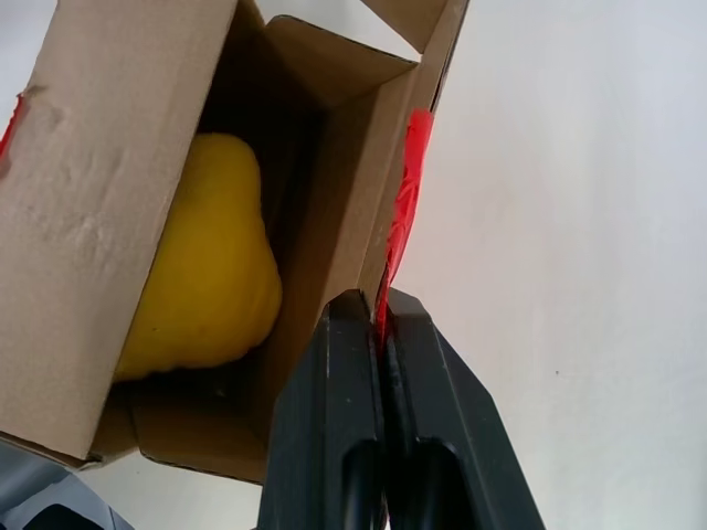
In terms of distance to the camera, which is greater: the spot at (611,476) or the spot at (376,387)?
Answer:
The spot at (611,476).
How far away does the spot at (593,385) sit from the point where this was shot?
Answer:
About 18.9 cm.
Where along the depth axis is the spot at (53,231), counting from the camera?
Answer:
About 8.6 cm.
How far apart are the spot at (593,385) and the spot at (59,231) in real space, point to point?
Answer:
About 20.4 cm.
